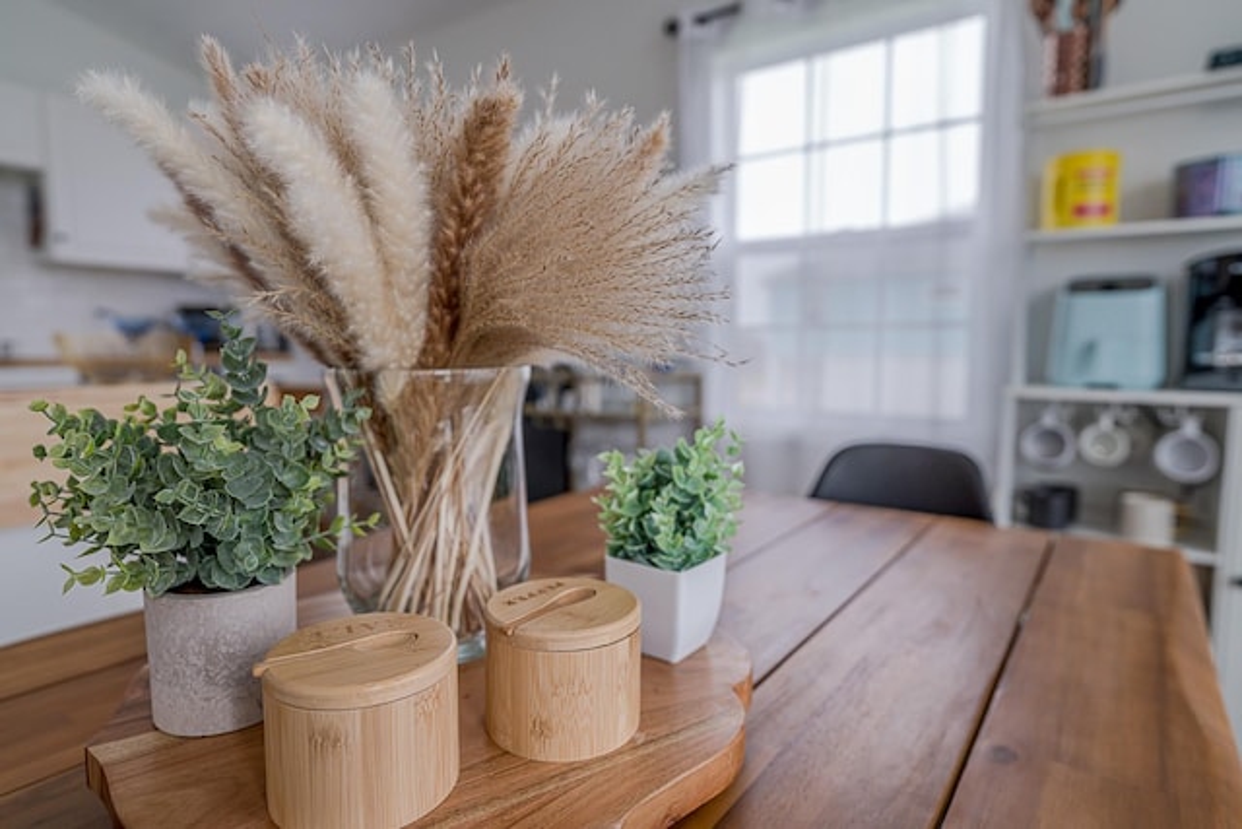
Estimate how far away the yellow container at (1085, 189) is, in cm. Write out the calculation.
Edges: (1041, 189), (1119, 189)
Actual size ≈ 21.3 cm
Apparent size = 1119 - 1041 = 78 px
Focal length ≈ 690 px
Distance from the camera = focal length × actual size / apparent size = 690 × 21.3 / 78 = 188.4 cm
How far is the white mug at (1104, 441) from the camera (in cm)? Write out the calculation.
Edges: (1104, 408), (1104, 467)
Actual size ≈ 16.9 cm
Apparent size = 467 - 408 = 59 px
Distance from the camera = focal length × actual size / apparent size = 690 × 16.9 / 59 = 197.6 cm
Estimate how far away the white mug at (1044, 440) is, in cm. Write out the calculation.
Edges: (1050, 404), (1050, 468)
Actual size ≈ 19.2 cm
Apparent size = 468 - 404 = 64 px
Distance from the camera = focal length × actual size / apparent size = 690 × 19.2 / 64 = 207.0 cm
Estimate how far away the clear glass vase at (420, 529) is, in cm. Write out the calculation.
Edges: (463, 370), (463, 661)
Actual size ≈ 23.6 cm
Apparent size = 661 - 370 = 291 px
Distance from the camera = focal length × actual size / apparent size = 690 × 23.6 / 291 = 56.0 cm
